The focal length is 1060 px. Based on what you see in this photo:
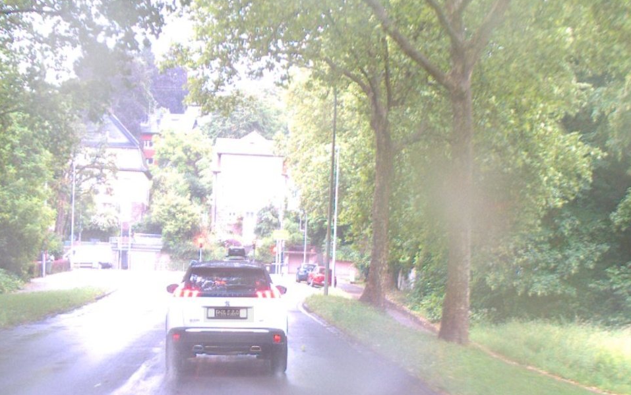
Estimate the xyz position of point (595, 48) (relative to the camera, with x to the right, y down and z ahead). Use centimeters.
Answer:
(651, -329, 2531)

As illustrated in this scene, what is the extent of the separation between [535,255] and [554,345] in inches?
351

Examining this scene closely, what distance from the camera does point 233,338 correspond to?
14266 mm

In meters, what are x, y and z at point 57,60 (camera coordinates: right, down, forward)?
(-8.20, -4.13, 33.95)

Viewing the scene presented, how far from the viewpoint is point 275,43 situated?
33341 millimetres

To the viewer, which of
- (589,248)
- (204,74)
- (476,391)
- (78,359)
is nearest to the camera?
(476,391)

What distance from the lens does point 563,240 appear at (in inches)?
1863

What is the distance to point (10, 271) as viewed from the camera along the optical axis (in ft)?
168

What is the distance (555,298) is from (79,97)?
77.1ft

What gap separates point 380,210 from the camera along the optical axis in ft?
124

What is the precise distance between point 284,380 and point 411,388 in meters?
1.84

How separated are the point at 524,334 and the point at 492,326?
13.1 feet

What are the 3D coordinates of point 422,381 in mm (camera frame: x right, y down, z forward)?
(1463, 2382, 14447)

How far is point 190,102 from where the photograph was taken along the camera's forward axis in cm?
4094

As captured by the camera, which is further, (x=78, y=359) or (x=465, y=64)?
(x=465, y=64)

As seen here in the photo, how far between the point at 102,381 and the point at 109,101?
1861 cm

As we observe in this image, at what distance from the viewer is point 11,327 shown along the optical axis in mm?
23512

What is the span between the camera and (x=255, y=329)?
1439 cm

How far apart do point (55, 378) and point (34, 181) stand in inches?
1652

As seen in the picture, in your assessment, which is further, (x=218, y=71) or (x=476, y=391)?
(x=218, y=71)

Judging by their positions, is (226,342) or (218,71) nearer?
(226,342)

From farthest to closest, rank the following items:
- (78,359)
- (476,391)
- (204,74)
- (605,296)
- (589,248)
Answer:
(605,296) > (589,248) > (204,74) > (78,359) > (476,391)

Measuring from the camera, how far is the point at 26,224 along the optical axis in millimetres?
51002
